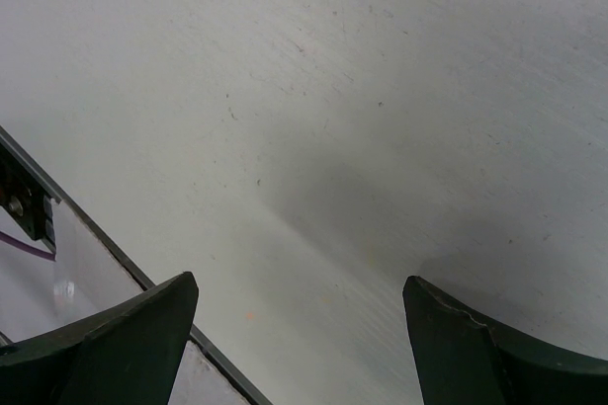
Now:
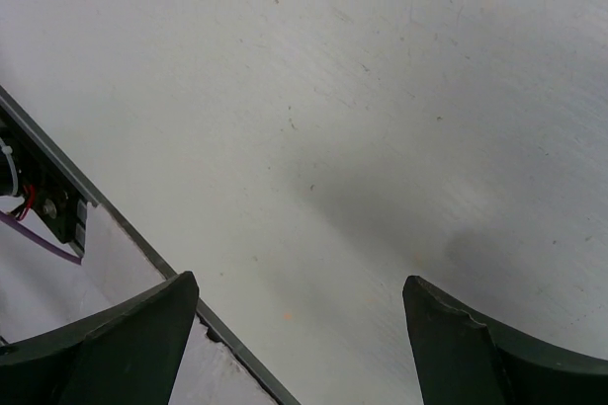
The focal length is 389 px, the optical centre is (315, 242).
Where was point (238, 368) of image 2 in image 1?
[208, 367]
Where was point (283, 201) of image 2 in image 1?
[232, 196]
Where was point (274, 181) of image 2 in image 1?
[221, 175]
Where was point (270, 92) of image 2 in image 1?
[206, 78]
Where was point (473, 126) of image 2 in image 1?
[416, 113]
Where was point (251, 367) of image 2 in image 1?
[221, 365]
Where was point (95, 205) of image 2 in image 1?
[58, 202]
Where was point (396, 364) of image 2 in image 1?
[358, 367]
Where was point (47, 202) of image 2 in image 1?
[13, 199]
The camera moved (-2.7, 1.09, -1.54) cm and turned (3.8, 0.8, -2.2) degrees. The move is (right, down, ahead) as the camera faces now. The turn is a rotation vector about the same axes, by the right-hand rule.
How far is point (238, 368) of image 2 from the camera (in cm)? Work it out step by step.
In image 1: (208, 367)
Lens distortion: small
Corrected for the turn = (208, 367) rotated by (-3.8, -0.8, 2.2) degrees = (194, 392)
Parallax in x = 194 - 238 = -44 px
Pixels from centre = 194 - 315 = -121 px
Depth = (focal length * move right - pixels from centre * move ahead) / parallax = (389 * (-2.7) - (-121) * (-1.54)) / (-44) = (-1050.3 - 186.34) / (-44) = -1236.64 / (-44) = 28.1 cm
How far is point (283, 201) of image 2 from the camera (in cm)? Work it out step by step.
In image 1: (232, 196)
Lens distortion: small
Corrected for the turn = (232, 196) rotated by (-3.8, -0.8, 2.2) degrees = (228, 219)
Parallax in x = 228 - 283 = -55 px
Pixels from centre = 228 - 315 = -87 px
Depth = (focal length * move right - pixels from centre * move ahead) / parallax = (389 * (-2.7) - (-87) * (-1.54)) / (-55) = (-1050.3 - 133.98) / (-55) = -1184.28 / (-55) = 21.5 cm
